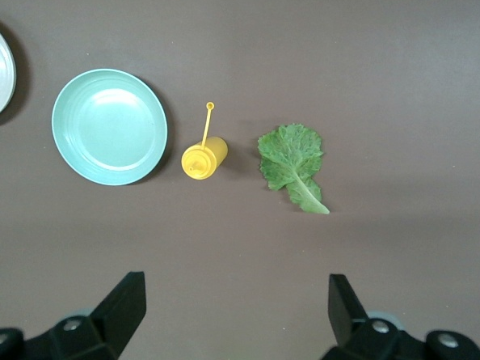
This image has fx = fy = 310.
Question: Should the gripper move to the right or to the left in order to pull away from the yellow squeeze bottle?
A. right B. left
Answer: A.

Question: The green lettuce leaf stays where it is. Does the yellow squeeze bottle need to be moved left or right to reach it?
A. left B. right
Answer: B.

